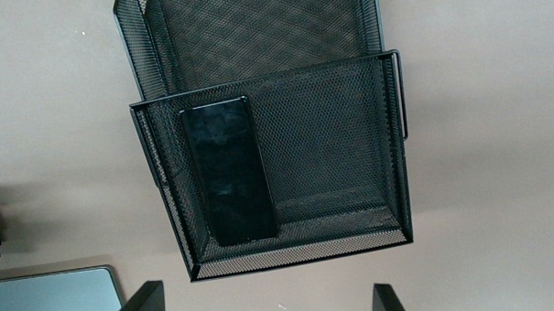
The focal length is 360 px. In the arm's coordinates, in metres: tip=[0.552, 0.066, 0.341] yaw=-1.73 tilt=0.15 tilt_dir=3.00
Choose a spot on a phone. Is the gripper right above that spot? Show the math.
Phone: at (221, 134)
Going straight down, the gripper lands at: (284, 140)
Offset right in the image ≈ -0.059 m
Offset up in the image ≈ 0.036 m
Image right, in the arm's axes = (cos(yaw), sin(yaw)) = (cos(-1.73), sin(-1.73)) = (-0.159, -0.987)
Image up, in the arm's axes = (-sin(yaw), cos(yaw)) = (0.987, -0.159)
Move = offset right * image right + offset up * image up = -0.059 * (-0.159, -0.987) + 0.036 * (0.987, -0.159) = (0.045, 0.053) m
Target = tip + move = (0.552, 0.066) + (0.045, 0.053) = (0.597, 0.119) m
Distance to move = sqrt(0.045^2 + 0.053^2) = 0.070 m
Lined up (within 0.02 m)? 0.070 >= 0.02, so no
